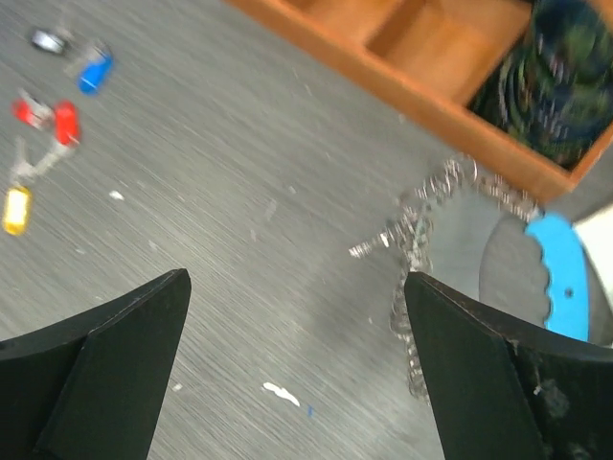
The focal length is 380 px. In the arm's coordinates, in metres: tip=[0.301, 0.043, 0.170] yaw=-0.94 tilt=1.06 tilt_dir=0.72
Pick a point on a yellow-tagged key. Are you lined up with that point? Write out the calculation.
Yellow-tagged key: at (17, 203)
Going straight down, the gripper lands at: (329, 291)
Gap right in the image ≈ -0.310 m
Gap up in the image ≈ 0.088 m
Image right, in the arm's axes = (cos(yaw), sin(yaw)) = (cos(-0.94), sin(-0.94)) = (0.590, -0.808)
Image up, in the arm's axes = (-sin(yaw), cos(yaw)) = (0.808, 0.590)
Move = gap right * image right + gap up * image up = -0.310 * (0.590, -0.808) + 0.088 * (0.808, 0.590) = (-0.112, 0.302) m
Target = tip + move = (0.301, 0.043) + (-0.112, 0.302) = (0.189, 0.345) m
Length of the move = sqrt((-0.112)^2 + 0.302^2) = 0.322 m
Lined up (within 0.02 m)? 0.322 >= 0.02, so no
